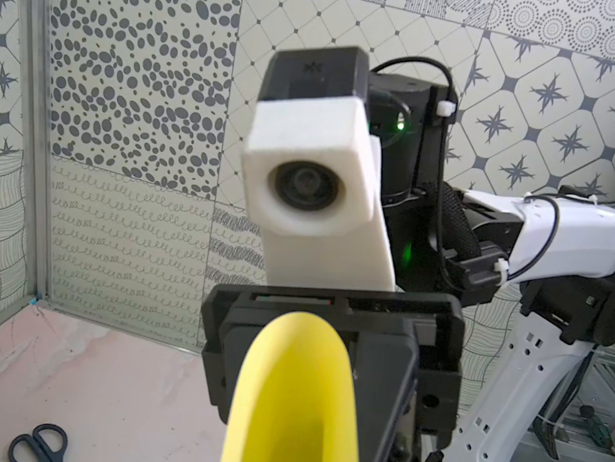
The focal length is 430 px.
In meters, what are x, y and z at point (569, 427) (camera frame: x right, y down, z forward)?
(0.522, 0.369, 0.871)

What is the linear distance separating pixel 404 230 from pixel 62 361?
2.230 ft

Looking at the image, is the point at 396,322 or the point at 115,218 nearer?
the point at 396,322

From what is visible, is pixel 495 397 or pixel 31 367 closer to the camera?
pixel 495 397

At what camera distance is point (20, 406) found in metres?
0.61

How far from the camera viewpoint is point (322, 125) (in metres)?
0.12

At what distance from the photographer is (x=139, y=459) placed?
58.4 cm

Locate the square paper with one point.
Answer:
(285, 446)

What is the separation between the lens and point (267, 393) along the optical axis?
0.10 meters

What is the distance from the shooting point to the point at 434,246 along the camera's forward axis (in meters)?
0.25

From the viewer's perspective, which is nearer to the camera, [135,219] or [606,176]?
[606,176]

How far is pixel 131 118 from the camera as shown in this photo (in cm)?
76.1

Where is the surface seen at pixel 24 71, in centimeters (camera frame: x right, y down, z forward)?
(-48.2, -25.2, 73.9)

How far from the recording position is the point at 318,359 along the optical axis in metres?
0.10

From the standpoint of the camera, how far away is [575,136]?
0.68m

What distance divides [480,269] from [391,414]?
15.6 cm

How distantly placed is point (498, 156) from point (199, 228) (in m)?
0.52

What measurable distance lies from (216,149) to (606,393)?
101.9 cm
